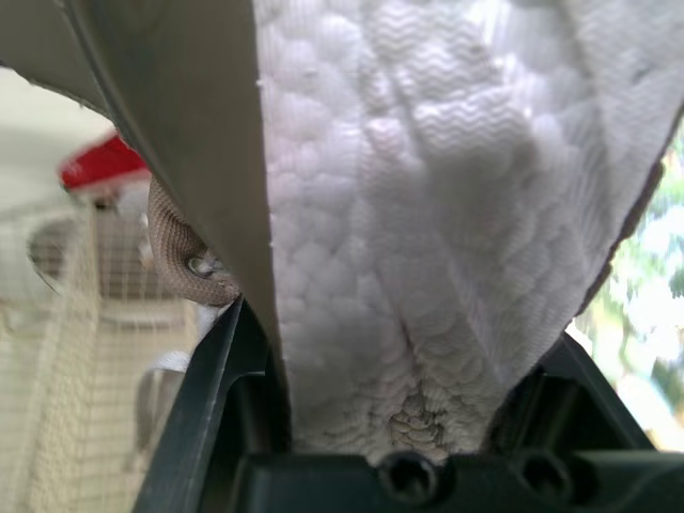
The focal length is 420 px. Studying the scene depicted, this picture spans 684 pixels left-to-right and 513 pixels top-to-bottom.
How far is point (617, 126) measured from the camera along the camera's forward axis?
62 mm

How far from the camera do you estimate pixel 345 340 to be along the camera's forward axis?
59mm

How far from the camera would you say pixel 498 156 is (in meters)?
0.061

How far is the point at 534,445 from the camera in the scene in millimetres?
66

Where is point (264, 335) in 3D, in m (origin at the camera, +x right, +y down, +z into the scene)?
(-0.012, 0.013, 0.067)

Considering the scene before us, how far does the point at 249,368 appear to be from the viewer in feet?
0.206

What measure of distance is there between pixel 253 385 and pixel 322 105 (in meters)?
0.043

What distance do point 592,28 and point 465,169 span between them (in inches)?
1.01

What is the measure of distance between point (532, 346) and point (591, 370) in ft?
0.039

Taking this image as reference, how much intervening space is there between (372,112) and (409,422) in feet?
0.165

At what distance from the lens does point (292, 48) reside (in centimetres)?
5.8

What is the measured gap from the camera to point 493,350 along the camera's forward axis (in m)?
0.061

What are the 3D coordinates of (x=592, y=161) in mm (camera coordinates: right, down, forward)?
(40, -15, 64)

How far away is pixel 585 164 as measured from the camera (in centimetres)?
6.4

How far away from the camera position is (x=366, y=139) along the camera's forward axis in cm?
6.2

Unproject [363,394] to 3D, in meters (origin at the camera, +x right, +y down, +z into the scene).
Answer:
(0.004, 0.022, 0.063)

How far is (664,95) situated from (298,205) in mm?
58

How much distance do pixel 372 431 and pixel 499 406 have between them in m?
0.022
